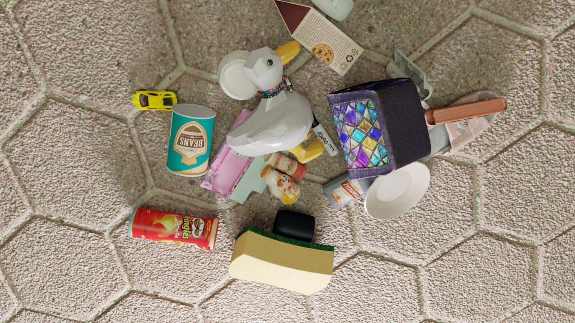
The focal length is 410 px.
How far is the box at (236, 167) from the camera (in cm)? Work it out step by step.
Endpoints: (249, 110), (208, 190)
Physical span ≈ 22.4 cm
Span in pixels = √((249 - 208)² + (190 - 110)²) = 90 px
Depth = focal length · physical span / span in pixels = 410 · 22.4 / 90 = 102.0 cm
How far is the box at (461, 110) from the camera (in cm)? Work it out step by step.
Endpoints: (426, 120), (506, 102)
Physical span ≈ 18.5 cm
Span in pixels = √((506 - 426)² + (120 - 102)²) = 82 px
Depth = focal length · physical span / span in pixels = 410 · 18.5 / 82 = 92.5 cm
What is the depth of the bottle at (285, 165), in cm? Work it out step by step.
Endpoints: (264, 155), (304, 175)
Physical span ≈ 11.0 cm
Span in pixels = √((304 - 264)² + (175 - 155)²) = 45 px
Depth = focal length · physical span / span in pixels = 410 · 11.0 / 45 = 100.2 cm
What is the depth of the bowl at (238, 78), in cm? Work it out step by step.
Endpoints: (238, 49), (238, 100)
Physical span ≈ 11.3 cm
Span in pixels = 100 - 49 = 51 px
Depth = focal length · physical span / span in pixels = 410 · 11.3 / 51 = 90.8 cm
